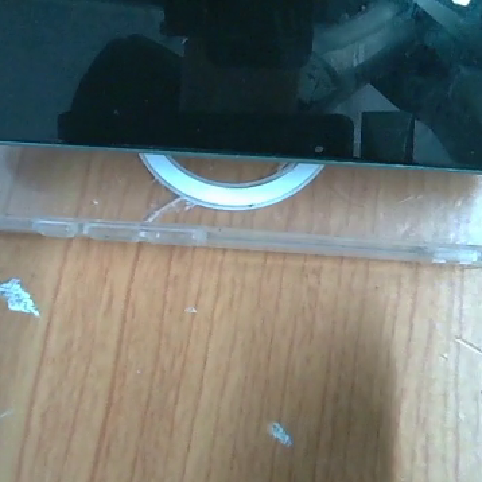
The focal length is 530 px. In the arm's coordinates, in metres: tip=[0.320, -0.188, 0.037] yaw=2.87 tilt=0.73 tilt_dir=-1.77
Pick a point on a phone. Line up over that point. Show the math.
Phone: at (415, 27)
Going straight down, the gripper lands at: (240, 357)
Gap right in the image: about 0.036 m
Gap up in the image: about 0.061 m
Image right, in the arm's axes = (cos(yaw), sin(yaw)) = (cos(2.87), sin(2.87)) = (-0.963, 0.268)
Image up, in the arm's axes = (-sin(yaw), cos(yaw)) = (-0.268, -0.963)
Move = gap right * image right + gap up * image up = 0.036 * (-0.963, 0.268) + 0.061 * (-0.268, -0.963) = (-0.051, -0.049) m
Goal = tip + move = (0.320, -0.188) + (-0.051, -0.049) = (0.269, -0.237) m
Distance to move = sqrt((-0.051)^2 + (-0.049)^2) = 0.071 m
Lined up to begin with (within 0.02 m)? 0.071 >= 0.02, so no
